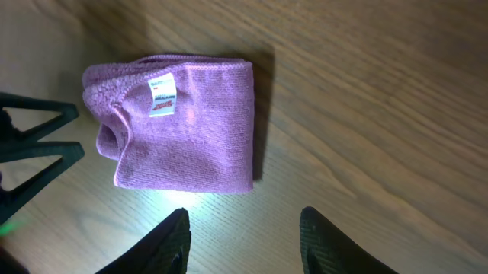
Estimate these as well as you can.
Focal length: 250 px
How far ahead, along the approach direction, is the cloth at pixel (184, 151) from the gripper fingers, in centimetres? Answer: Roughly 13.2 cm ahead of the tips.
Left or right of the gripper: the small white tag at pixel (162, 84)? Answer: Going by the photo, left.
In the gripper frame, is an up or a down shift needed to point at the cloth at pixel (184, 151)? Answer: Shift down.
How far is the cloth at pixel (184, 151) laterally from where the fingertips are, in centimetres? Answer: 5.4 cm to the left or so.
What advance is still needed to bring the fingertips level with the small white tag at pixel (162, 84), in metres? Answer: Roughly 0.129 m ahead of the tips.
